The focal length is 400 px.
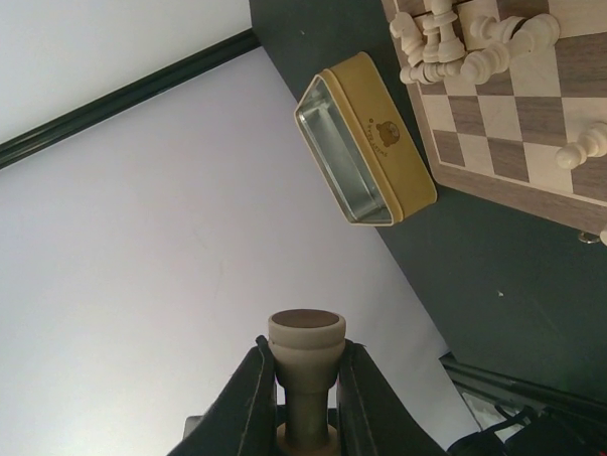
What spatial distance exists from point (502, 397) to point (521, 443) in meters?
0.141

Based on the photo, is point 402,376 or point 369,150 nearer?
point 369,150

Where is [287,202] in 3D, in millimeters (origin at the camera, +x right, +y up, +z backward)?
(-31, 48, -758)

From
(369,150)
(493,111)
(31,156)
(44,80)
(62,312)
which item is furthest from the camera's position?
(31,156)

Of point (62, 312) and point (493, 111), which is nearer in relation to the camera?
point (493, 111)

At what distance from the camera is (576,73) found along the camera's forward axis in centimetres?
19.4

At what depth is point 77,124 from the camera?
75.7 cm

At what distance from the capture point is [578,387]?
36.9 centimetres

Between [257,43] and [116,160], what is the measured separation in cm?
37.4

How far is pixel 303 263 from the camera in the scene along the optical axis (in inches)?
28.95

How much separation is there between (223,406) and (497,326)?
465 mm

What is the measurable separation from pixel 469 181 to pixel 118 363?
65.4 centimetres

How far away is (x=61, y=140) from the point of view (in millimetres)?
768

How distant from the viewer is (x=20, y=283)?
0.708 metres

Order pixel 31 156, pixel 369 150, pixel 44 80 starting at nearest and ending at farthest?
pixel 369 150 → pixel 44 80 → pixel 31 156

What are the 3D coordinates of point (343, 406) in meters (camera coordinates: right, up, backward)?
(0.007, -0.031, -0.069)

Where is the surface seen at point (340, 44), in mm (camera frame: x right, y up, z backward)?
(43, 213, -457)

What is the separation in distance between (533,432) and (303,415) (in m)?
0.419

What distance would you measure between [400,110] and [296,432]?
38.0 cm

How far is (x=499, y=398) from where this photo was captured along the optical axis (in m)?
0.534

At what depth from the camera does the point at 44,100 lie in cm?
69.5

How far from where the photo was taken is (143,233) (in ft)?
2.419
